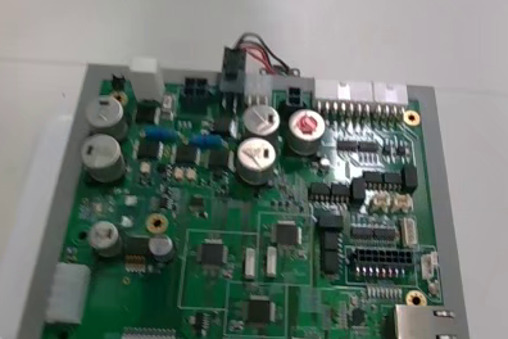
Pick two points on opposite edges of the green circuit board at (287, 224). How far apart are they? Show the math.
True size ≈ 17.0 cm
Edge pixels: (70, 212), (434, 233)
Apparent size = √((434 − 70)² + (233 − 212)²) = 365 px
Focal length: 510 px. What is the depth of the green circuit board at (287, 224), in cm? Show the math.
Depth = focal length × true size / apparent size = 510 × 17.0 / 365 = 23.8 cm
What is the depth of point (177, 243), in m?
0.23
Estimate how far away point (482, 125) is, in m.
0.45
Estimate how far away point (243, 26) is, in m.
0.49
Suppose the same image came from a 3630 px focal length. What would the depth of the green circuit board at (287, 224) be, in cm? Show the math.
Depth = focal length × true size / apparent size = 3630 × 17.0 / 365 = 169.1 cm
